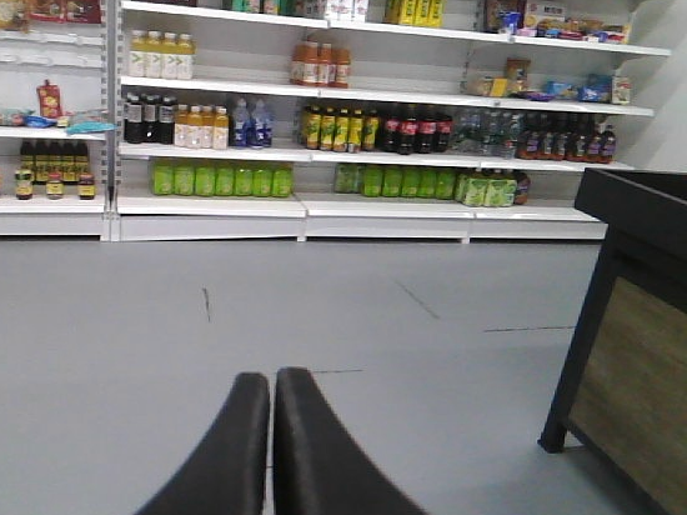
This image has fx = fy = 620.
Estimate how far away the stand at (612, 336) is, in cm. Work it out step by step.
Physical span ≈ 66.1 cm
Opposite edges: (612, 171), (612, 464)
Span in pixels = 464 − 171 = 293 px
Depth = focal length × physical span / span in pixels = 620 × 66.1 / 293 = 139.9 cm
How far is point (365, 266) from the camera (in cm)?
273.0
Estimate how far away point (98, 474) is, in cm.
138.8
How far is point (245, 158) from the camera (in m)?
2.809
